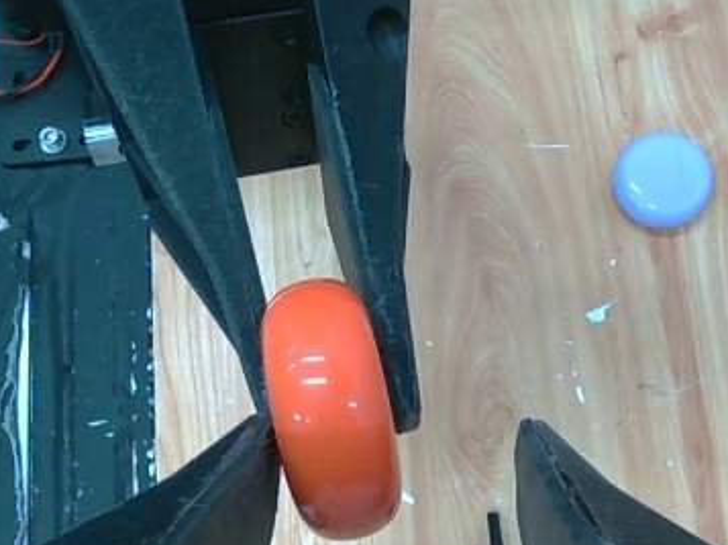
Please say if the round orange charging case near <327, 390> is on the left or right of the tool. left
